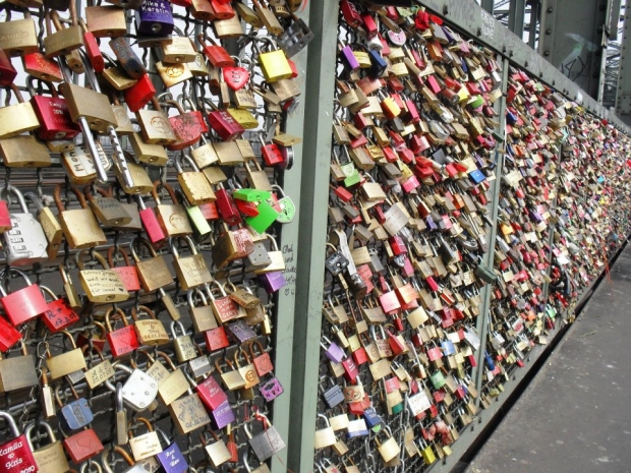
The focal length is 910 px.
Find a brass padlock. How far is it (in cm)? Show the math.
Position in the image: (78, 223)
Opposite edges: (56, 186), (93, 245)
Apparent size = √((93 − 56)² + (245 − 186)²) = 70 px
Real size ≈ 7.3 cm
Distance from the camera = focal length × real size / apparent size = 910 × 7.3 / 70 = 94.9 cm
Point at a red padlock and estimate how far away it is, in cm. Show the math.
Position in the image: (52, 114)
Opposite edges: (31, 77), (66, 138)
Apparent size = √((66 − 31)² + (138 − 77)²) = 70 px
Real size ≈ 7.2 cm
Distance from the camera = focal length × real size / apparent size = 910 × 7.2 / 70 = 93.6 cm
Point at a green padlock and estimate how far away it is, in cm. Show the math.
Position in the image: (285, 207)
Opposite edges: (279, 186), (288, 223)
Apparent size = √((288 − 279)² + (223 − 186)²) = 38 px
Real size ≈ 5.3 cm
Distance from the camera = focal length × real size / apparent size = 910 × 5.3 / 38 = 126.9 cm
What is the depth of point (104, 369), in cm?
101.1
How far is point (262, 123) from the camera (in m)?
1.254
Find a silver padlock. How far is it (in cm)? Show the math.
Position in the image: (136, 389)
Opposite edges: (112, 365), (152, 403)
Apparent size = √((152 − 112)² + (403 − 365)²) = 55 px
Real size ≈ 6.3 cm
Distance from the camera = focal length × real size / apparent size = 910 × 6.3 / 55 = 104.2 cm
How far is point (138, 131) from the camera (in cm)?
101.8
